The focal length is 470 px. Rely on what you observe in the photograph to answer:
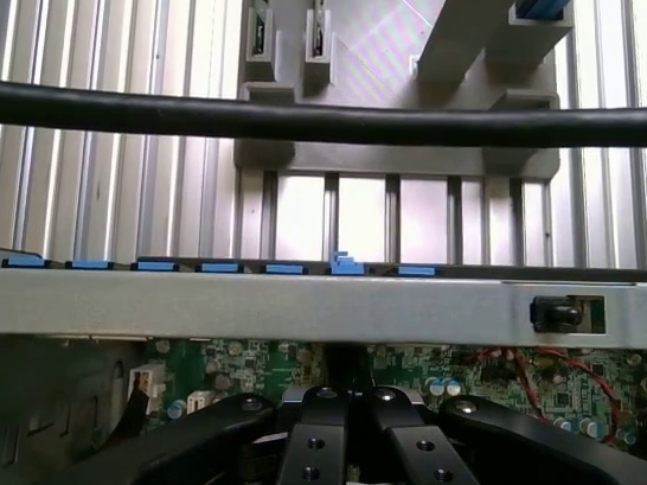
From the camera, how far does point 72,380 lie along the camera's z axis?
0.659 ft

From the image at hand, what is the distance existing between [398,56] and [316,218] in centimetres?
12.1

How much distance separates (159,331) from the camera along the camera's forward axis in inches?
4.60

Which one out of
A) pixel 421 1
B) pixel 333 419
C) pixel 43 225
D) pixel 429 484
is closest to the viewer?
pixel 429 484

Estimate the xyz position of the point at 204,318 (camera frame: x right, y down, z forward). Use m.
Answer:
(-0.030, 0.019, 0.118)

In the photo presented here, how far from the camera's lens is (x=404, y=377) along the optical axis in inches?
10.53

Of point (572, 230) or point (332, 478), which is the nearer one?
point (332, 478)

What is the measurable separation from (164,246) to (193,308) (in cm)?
18.5

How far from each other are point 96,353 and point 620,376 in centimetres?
28.6

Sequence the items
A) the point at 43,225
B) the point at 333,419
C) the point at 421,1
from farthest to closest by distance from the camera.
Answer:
the point at 421,1 > the point at 43,225 > the point at 333,419

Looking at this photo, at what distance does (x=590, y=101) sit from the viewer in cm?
31.4

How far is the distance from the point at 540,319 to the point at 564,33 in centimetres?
22.8

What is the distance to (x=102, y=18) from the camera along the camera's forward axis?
12.11 inches

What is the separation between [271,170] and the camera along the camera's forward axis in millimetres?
301

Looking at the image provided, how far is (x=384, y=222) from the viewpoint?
299 mm

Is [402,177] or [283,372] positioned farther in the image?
[402,177]

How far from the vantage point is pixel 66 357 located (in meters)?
0.195

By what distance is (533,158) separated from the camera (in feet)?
0.990

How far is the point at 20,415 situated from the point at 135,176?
168 mm

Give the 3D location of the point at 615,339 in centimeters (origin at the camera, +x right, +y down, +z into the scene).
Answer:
(7.6, 2.5, 12.2)

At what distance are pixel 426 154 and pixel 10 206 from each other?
0.877 feet

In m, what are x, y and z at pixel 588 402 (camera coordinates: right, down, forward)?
(0.150, 0.091, 0.267)

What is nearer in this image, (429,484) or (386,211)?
(429,484)
